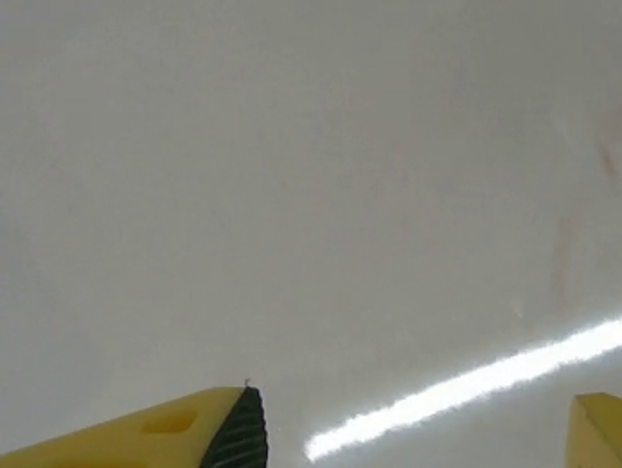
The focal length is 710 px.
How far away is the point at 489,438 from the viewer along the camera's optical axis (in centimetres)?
21.6

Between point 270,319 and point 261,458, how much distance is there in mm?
125

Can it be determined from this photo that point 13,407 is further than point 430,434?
Yes

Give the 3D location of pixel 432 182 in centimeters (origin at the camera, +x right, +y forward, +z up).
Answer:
(3.3, 18.9, 1.4)

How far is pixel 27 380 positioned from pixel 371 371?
124mm

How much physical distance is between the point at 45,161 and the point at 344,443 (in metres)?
0.127

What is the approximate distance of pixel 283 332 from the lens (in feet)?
0.733

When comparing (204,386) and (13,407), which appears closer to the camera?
(204,386)

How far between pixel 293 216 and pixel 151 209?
45mm

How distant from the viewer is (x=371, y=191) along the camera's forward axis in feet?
0.642

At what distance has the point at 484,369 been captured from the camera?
207mm

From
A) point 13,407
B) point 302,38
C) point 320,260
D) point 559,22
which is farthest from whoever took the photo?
point 13,407

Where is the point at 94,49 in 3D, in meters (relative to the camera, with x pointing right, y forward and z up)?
(-0.061, 0.204, 0.052)

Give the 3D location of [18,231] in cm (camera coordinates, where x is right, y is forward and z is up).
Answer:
(-9.2, 23.8, 0.1)

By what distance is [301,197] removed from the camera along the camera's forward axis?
0.203m

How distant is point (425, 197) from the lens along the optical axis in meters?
0.191

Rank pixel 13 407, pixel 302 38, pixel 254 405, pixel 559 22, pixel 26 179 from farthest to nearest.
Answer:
pixel 13 407 → pixel 26 179 → pixel 302 38 → pixel 559 22 → pixel 254 405

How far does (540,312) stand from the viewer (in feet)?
0.638

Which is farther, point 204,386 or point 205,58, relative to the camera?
point 204,386

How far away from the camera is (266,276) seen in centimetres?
21.7

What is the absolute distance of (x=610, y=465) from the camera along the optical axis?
2.97 inches

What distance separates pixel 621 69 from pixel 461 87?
40 mm

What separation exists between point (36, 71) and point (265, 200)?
3.01 inches
